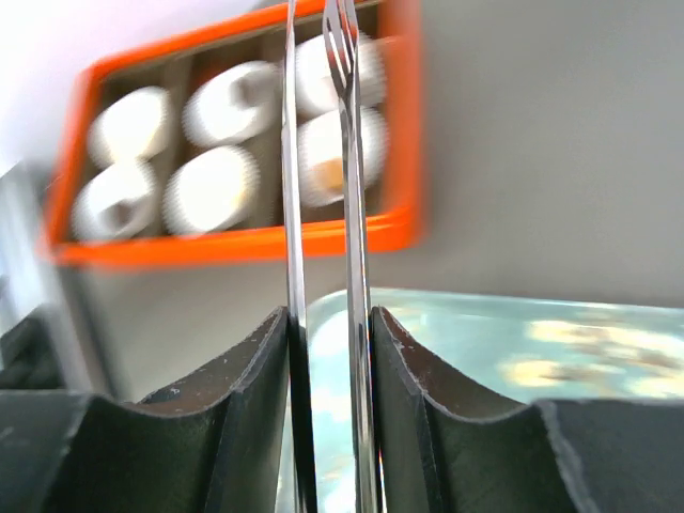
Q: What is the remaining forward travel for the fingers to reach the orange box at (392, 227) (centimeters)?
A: ~11.5 cm.
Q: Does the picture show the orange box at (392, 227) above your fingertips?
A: Yes.
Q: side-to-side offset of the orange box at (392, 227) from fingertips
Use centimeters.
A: Right by 3.8 cm.
